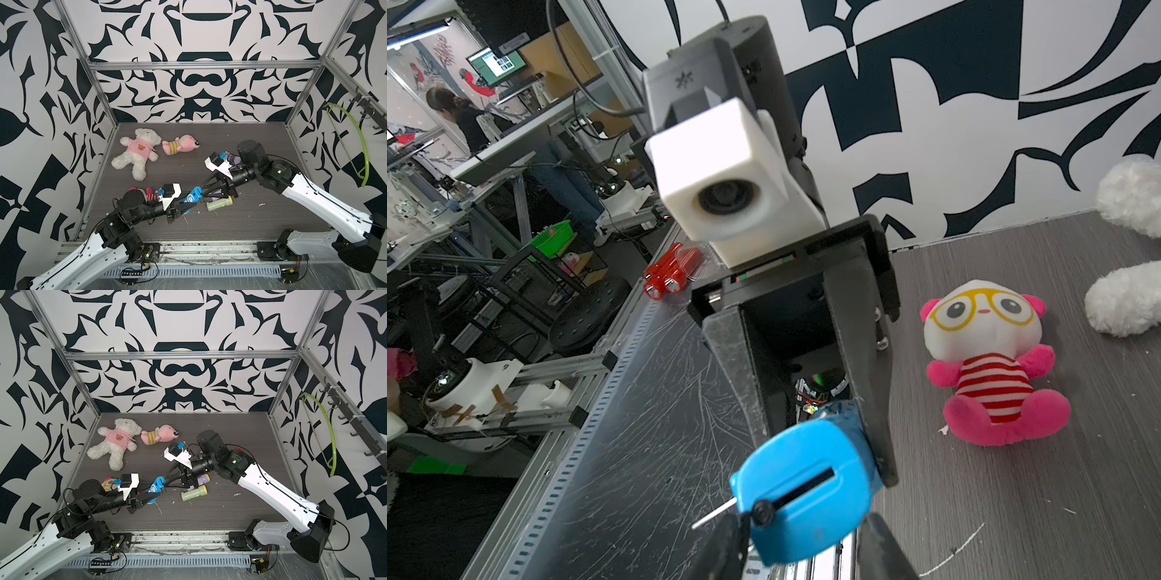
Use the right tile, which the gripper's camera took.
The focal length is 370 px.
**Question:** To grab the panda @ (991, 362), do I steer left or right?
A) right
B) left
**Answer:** A

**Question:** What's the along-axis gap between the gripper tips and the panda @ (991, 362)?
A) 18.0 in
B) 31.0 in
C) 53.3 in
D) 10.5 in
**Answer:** D

